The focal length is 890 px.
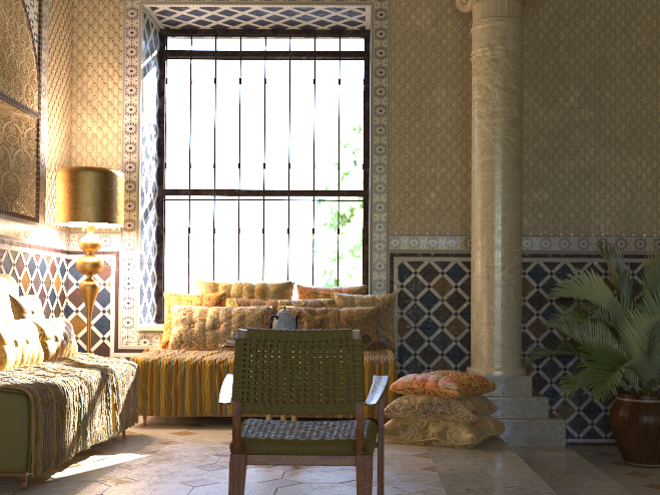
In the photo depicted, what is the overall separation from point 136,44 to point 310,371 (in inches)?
305

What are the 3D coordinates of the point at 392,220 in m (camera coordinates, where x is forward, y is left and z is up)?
(10.80, -0.76, 0.32)

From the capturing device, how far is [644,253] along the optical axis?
34.9ft

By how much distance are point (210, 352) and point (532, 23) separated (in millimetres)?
5535

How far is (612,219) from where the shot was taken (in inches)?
421

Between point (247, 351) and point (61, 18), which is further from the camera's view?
point (61, 18)

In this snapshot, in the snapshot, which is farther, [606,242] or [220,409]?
[606,242]

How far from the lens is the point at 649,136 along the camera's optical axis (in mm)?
10739

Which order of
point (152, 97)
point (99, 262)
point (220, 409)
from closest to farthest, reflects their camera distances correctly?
point (220, 409)
point (99, 262)
point (152, 97)

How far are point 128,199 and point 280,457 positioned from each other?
7022 millimetres

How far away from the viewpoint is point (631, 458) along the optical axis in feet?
30.0

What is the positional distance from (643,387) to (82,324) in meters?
6.54

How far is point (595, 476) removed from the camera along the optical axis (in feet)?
25.3

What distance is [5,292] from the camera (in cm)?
783

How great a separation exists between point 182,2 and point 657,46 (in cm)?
583

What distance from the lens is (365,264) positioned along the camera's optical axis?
462 inches

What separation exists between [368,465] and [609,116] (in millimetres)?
7600

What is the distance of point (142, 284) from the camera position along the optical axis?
11055mm

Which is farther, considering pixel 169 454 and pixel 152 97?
pixel 152 97

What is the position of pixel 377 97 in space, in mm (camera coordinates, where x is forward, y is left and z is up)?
(10888, -578, 1824)

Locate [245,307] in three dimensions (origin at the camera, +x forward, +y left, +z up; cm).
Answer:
(1019, 96, -69)

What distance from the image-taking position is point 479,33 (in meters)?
10.1

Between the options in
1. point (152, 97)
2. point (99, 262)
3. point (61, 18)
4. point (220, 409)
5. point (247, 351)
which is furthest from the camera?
point (152, 97)
